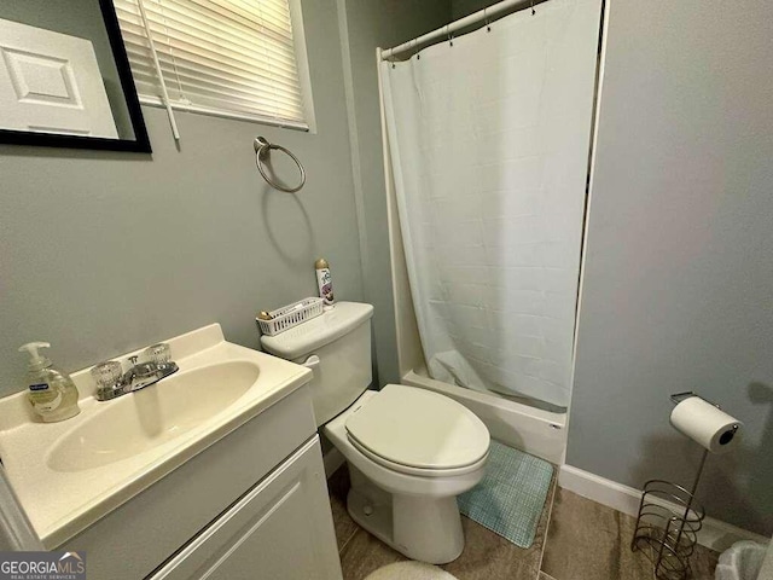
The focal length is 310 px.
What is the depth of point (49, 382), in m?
0.634
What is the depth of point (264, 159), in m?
0.996
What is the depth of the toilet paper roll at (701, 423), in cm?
82.9
